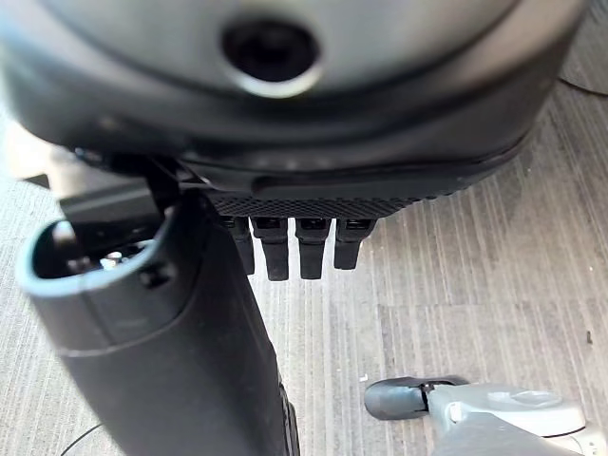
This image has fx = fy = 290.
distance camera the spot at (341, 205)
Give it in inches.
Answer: That's 3.4 inches.
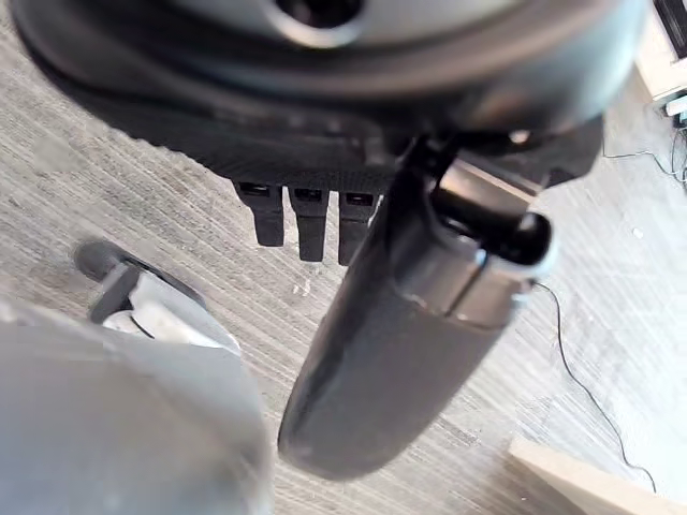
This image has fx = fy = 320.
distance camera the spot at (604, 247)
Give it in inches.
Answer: That's 44.3 inches.
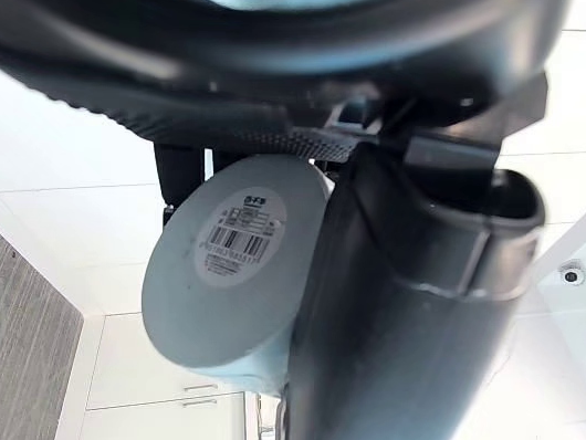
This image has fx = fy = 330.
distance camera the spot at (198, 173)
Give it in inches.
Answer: That's 5.4 inches.
